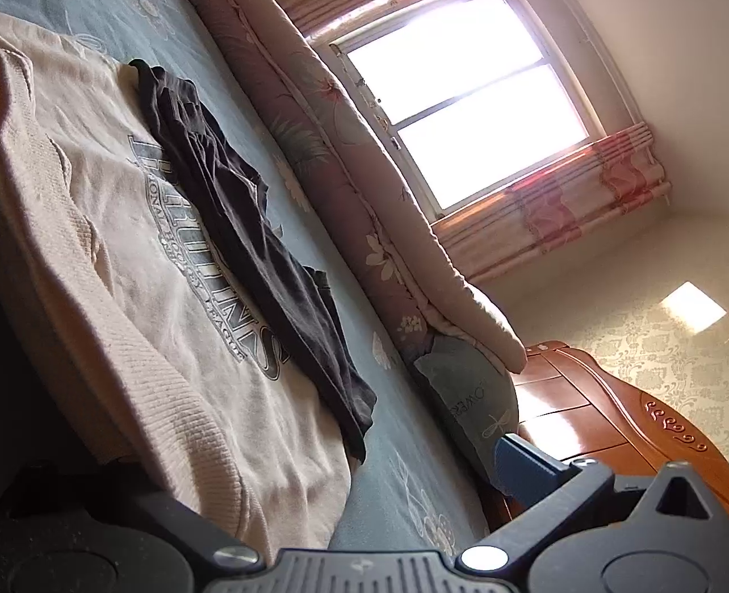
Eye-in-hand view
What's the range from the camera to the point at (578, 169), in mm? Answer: Roughly 2417 millimeters.
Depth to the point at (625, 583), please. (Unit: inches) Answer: Somewhere near 1.7 inches.
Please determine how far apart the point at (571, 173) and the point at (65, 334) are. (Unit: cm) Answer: They're about 284.7 centimeters apart.
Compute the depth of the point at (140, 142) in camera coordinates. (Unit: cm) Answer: It's about 30.3 centimeters away.
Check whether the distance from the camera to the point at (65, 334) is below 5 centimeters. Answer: No
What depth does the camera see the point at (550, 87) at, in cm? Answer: It's roughly 250.4 centimeters from the lens.
